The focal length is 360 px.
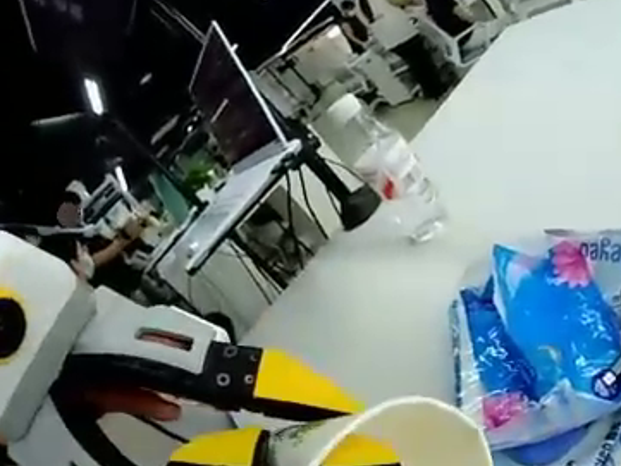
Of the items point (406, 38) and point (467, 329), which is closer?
point (467, 329)

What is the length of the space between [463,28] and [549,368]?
2931 millimetres

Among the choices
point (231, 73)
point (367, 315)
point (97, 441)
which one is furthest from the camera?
point (231, 73)

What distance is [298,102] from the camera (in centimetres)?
506.3

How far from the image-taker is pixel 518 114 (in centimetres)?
45.4

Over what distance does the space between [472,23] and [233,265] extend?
8.079 ft

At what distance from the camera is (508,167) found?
1.261 feet

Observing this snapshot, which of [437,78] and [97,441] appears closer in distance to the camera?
[97,441]

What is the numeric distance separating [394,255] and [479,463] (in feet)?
1.07

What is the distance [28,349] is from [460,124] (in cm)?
64.4

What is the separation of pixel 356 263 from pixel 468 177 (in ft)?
0.61

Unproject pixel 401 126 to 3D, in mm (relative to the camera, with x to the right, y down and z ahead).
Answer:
(889, -1029, 3329)

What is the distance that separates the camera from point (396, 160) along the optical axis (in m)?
0.35

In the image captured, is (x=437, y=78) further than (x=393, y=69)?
No

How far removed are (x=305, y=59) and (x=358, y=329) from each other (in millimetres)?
5201

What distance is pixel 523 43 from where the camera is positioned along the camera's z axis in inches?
25.70

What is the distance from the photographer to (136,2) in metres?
0.49

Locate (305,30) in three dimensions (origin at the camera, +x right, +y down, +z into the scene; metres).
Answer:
(-0.015, -3.085, 4.900)

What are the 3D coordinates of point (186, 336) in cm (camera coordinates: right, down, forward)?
(-5.0, 4.2, 13.8)

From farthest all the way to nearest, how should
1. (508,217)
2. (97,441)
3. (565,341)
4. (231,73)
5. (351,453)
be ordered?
(231,73) > (508,217) > (565,341) > (97,441) > (351,453)

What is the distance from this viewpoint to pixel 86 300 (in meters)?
0.13

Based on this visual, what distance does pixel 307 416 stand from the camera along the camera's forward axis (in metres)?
0.13

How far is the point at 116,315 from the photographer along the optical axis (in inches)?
5.52
